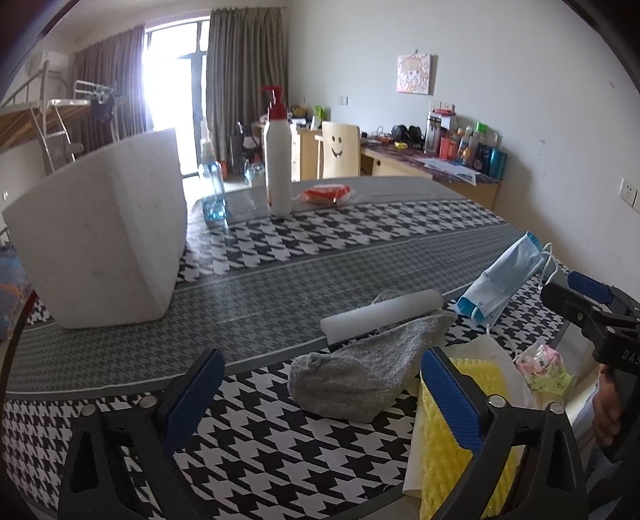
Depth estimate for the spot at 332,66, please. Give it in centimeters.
about 176.4 centimeters

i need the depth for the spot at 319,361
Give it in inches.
about 5.7 inches

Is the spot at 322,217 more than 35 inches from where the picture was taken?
no

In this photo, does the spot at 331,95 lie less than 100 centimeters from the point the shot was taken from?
no

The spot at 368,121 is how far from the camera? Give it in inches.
about 65.1 inches

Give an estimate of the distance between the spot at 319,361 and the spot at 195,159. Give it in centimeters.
about 390.2 centimeters

